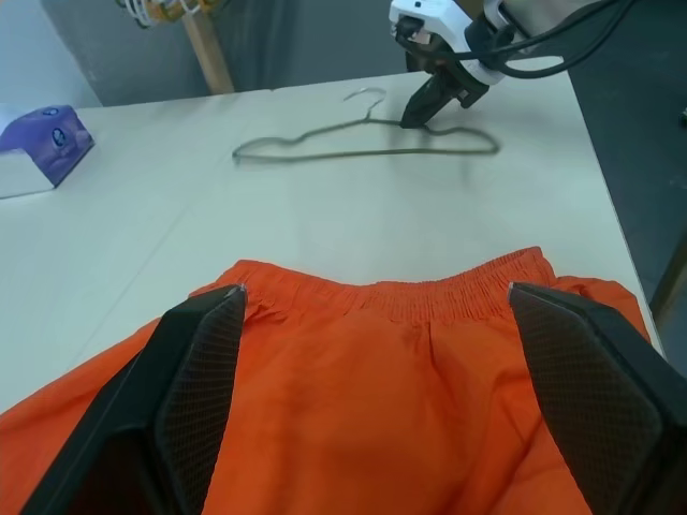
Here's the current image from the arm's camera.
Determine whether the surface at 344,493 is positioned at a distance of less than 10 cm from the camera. nope
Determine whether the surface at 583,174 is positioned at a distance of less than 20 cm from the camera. nope
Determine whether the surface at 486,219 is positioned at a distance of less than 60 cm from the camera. yep
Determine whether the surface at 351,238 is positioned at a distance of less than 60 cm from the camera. yep
